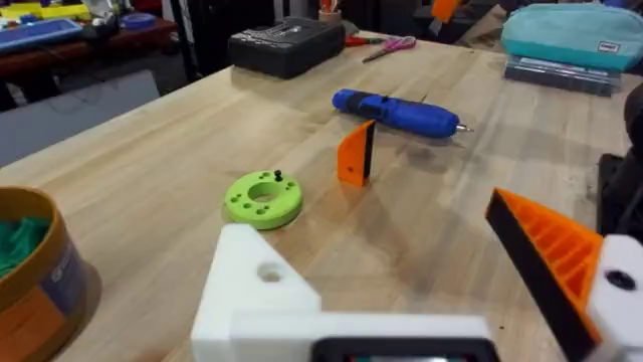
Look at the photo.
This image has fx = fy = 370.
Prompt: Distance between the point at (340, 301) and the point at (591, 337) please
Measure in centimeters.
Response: Close to 22.5 cm.

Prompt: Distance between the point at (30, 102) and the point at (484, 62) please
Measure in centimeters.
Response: Close to 143.1 cm.

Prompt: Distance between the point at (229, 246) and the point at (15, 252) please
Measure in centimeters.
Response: Close to 24.5 cm.

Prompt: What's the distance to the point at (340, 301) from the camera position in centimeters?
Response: Estimated at 33.4 cm.

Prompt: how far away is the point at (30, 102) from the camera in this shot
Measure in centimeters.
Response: Somewhere near 125.8 cm.

